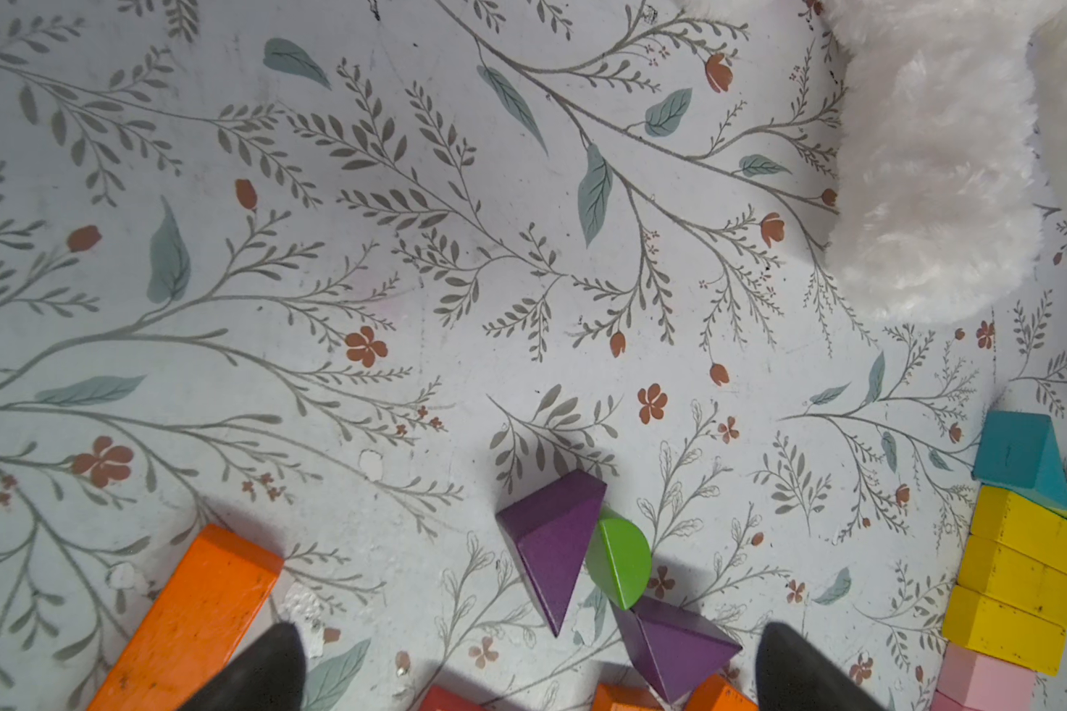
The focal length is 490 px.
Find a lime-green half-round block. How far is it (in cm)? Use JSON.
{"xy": [621, 555], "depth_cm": 18.9}
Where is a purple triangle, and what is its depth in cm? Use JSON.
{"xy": [549, 523], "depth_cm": 18.1}
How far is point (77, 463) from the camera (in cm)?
15.6
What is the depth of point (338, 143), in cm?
18.0
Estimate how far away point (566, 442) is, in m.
0.208
